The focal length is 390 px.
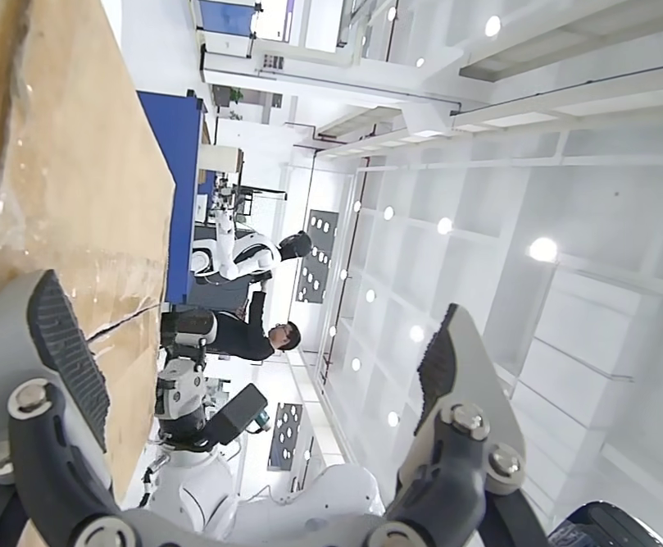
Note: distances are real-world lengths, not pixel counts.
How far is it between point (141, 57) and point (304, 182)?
6.392m

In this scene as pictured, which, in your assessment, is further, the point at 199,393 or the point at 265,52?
the point at 265,52

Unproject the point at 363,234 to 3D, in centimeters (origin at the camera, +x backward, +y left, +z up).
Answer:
(-1038.6, -78.2, 98.8)

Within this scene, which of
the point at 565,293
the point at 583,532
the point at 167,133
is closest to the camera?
the point at 583,532

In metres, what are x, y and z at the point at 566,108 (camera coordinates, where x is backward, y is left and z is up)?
(-6.006, -3.154, 2.230)

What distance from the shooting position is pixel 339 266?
33.668 ft

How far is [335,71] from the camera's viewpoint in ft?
23.468

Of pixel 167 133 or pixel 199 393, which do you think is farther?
pixel 167 133

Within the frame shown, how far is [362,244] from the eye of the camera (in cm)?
1042.0

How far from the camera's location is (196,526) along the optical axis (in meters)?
0.421

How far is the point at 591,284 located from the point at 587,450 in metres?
2.301

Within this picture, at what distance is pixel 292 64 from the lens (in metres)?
6.880

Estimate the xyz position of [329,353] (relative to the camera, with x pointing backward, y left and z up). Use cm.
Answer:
(-1052.1, 6.0, -211.5)

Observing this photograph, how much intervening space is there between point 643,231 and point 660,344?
1499 millimetres

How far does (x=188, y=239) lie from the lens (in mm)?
1177

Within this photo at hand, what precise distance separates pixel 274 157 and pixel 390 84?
112.69 inches

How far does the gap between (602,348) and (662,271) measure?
47.73 inches

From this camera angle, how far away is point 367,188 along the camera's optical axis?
1032.9cm

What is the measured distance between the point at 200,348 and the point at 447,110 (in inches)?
329.68

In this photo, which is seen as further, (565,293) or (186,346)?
(565,293)

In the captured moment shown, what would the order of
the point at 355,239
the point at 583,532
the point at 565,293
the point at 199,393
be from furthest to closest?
1. the point at 355,239
2. the point at 565,293
3. the point at 583,532
4. the point at 199,393

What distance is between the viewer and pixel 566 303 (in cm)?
660.6

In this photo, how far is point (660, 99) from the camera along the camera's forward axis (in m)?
5.168
